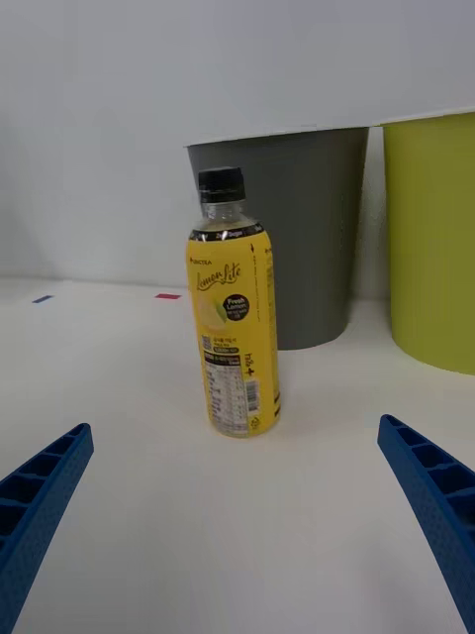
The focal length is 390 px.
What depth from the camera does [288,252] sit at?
39.3cm

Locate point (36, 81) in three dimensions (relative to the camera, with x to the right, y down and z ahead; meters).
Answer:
(-0.327, -0.386, 0.627)

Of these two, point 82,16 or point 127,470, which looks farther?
point 82,16

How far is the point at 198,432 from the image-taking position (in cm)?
33.4

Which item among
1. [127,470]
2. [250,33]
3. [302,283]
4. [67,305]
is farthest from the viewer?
[67,305]

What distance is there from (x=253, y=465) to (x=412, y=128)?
0.298 m

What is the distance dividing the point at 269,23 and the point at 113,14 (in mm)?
230

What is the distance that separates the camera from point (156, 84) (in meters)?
0.550

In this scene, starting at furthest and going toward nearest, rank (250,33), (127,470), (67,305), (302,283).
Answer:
1. (67,305)
2. (250,33)
3. (302,283)
4. (127,470)

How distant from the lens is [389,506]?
24.9cm

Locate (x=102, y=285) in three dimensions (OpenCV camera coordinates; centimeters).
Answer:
(-26.0, -6.2, 75.5)

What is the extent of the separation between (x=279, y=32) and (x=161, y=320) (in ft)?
1.301

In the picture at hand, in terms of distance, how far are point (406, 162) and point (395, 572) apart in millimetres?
308

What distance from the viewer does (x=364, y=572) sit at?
213 millimetres

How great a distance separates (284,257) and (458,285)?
6.36 inches

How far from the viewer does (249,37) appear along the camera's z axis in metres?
0.477

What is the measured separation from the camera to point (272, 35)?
46.6 centimetres

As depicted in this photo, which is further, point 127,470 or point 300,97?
point 300,97

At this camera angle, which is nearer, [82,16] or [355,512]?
[355,512]

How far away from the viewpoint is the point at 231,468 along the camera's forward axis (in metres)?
0.293

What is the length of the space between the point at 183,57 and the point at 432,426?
1.763 feet

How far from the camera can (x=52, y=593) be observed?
219 millimetres

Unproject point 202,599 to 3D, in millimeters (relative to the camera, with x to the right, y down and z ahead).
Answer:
(-18, 153, 208)
